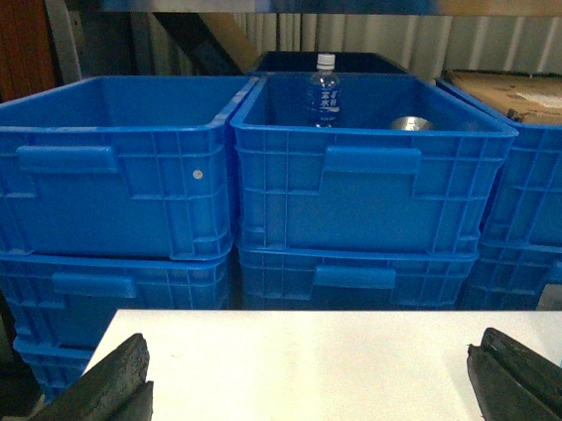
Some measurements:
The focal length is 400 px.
Query: Should the TCP slide left or right to align with the blue crate at (361, 186)?
A) right
B) left
Result: A) right
